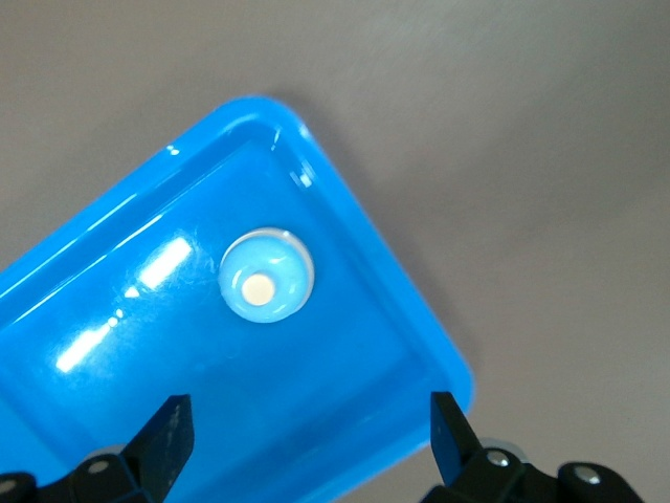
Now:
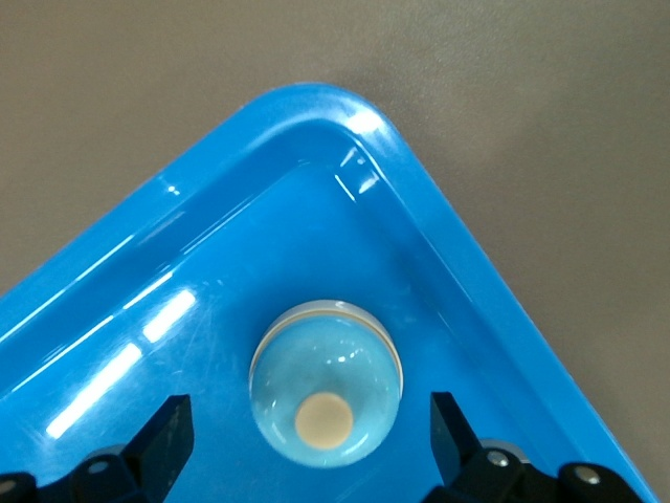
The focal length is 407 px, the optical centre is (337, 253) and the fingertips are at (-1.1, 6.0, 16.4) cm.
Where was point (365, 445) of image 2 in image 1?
[286, 309]
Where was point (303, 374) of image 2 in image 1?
[249, 264]
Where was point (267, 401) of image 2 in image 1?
[227, 278]
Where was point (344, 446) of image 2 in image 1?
[272, 306]
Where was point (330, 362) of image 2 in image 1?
[266, 259]
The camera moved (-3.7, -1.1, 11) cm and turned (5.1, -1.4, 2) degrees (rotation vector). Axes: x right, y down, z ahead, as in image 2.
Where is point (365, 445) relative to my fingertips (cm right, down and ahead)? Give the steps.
Same point in image 1: (286, 309)
Lens distortion: small
With the camera's turn undone = (286, 309) rotated by (-5.1, 1.4, -2) degrees = (298, 348)
Parallax in y = 348 − 445 = -97 px
Pixels from centre = 348 − 253 = 95 px
Depth = (focal length × move down − pixels from centre × move ahead) ÷ parallax = (407 × (-1.1) − 95 × 11) ÷ (-97) = (-447.7 − 1045) ÷ (-97) = -1492.7 ÷ (-97) = 15.4 cm
Right of the camera = (x − centre x) × depth ÷ focal length = (365 − 337) × 15.4 ÷ 407 = 1.1 cm
Down from the camera = (y − centre y) × depth ÷ focal length = (445 − 253) × 15.4 ÷ 407 = 7.3 cm
Offset = (right, down, depth) − fingertips = (1.1, 7.3, 15.4) − (-1.1, 6.0, 16.4) = (2.2, 1.3, -1.0) cm
Between the fingers? maybe
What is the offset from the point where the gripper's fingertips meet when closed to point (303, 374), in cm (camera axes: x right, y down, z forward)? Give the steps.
Same point in image 1: (249, 264)
Lens distortion: small
With the camera's turn undone = (249, 264) rotated by (-5.1, 1.4, -2) degrees = (260, 303)
Parallax in y = 303 − 374 = -71 px
Pixels from centre = 303 − 253 = 50 px
Depth = (focal length × move down − pixels from centre × move ahead) ÷ parallax = (407 × (-1.1) − 50 × 11) ÷ (-71) = (-447.7 − 550) ÷ (-71) = -997.7 ÷ (-71) = 14.1 cm
Right of the camera = (x − centre x) × depth ÷ focal length = (303 − 337) × 14.1 ÷ 407 = -1.2 cm
Down from the camera = (y − centre y) × depth ÷ focal length = (374 − 253) × 14.1 ÷ 407 = 4.2 cm
Offset = (right, down, depth) − fingertips = (-1.2, 4.2, 14.1) − (-1.1, 6.0, 16.4) = (-0.1, -1.8, -2.3) cm
Between the fingers? no
